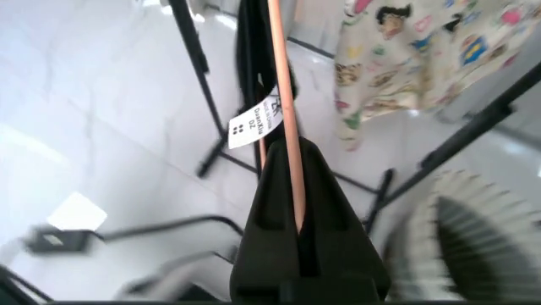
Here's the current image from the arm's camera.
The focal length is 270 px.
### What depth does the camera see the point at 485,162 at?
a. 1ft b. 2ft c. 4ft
c

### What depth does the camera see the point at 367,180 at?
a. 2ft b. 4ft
b

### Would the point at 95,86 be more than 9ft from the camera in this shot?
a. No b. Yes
a

